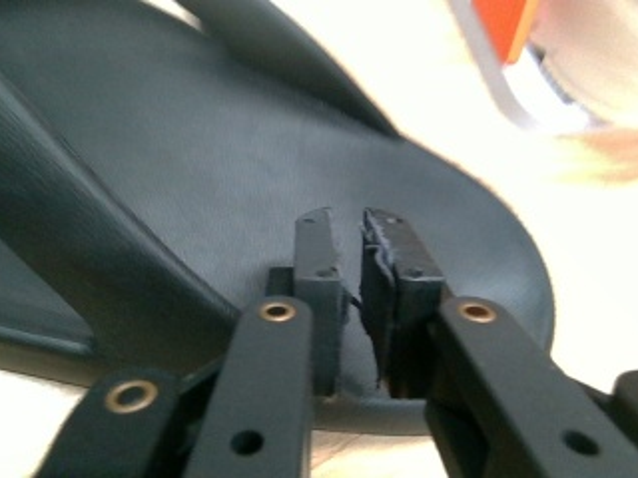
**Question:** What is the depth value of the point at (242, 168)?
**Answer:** About 0.137 m.

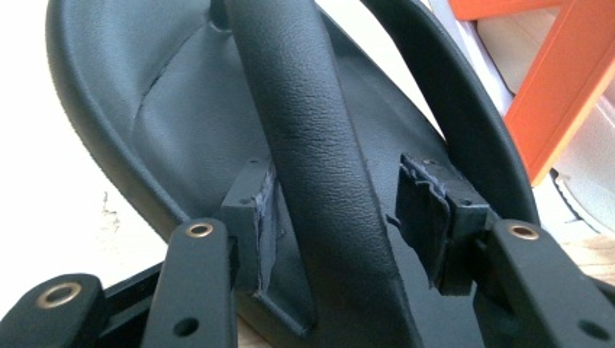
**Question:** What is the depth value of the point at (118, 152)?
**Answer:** About 0.093 m.

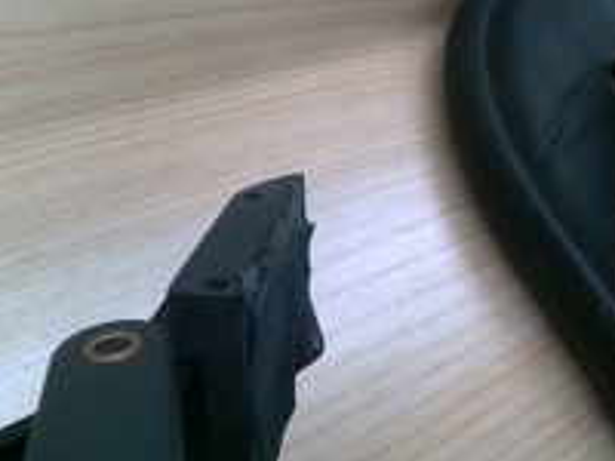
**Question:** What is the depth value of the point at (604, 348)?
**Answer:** About 0.164 m.

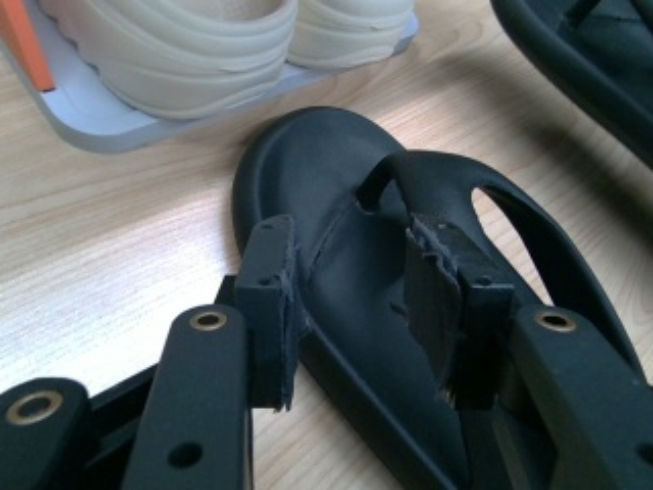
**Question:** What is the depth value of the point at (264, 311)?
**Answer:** About 0.077 m.

